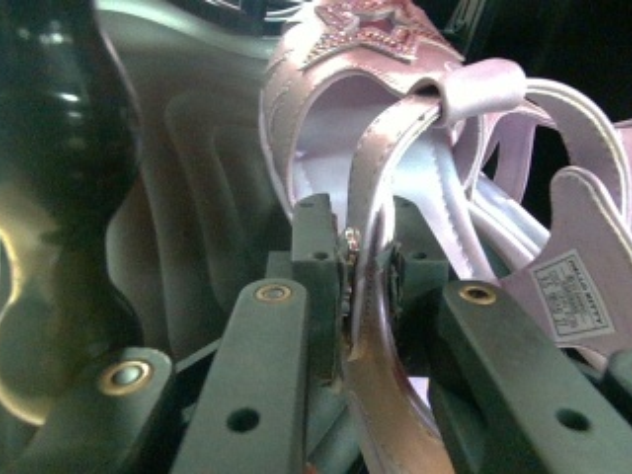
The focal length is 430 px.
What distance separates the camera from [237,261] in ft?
0.580

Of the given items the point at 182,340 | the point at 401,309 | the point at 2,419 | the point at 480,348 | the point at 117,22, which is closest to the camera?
the point at 480,348

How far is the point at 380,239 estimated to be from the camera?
0.094 meters

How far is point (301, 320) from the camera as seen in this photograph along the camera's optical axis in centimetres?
6.9

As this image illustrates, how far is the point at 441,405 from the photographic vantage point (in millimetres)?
77

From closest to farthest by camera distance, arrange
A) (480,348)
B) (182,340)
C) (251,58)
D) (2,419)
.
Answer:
1. (480,348)
2. (2,419)
3. (182,340)
4. (251,58)

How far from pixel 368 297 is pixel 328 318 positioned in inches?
0.50

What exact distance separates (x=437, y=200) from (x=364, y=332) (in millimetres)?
72

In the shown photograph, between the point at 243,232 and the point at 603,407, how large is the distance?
0.498 ft

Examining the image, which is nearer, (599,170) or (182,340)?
(599,170)

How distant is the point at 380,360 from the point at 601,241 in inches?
3.06

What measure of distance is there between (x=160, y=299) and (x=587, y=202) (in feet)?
0.465

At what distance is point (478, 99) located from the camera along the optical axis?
93mm

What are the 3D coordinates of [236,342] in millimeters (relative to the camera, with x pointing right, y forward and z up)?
(-12, 65, -16)

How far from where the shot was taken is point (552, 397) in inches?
2.11

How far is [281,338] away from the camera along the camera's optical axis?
0.215 feet

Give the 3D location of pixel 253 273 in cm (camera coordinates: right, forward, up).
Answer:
(-2.6, 17.7, -1.5)

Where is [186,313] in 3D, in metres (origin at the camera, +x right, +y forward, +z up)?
(-0.047, 0.157, -0.028)

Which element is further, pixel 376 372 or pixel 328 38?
pixel 328 38

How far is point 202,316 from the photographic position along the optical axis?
15.9cm

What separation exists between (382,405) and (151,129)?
0.155m

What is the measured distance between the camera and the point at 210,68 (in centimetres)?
22.8
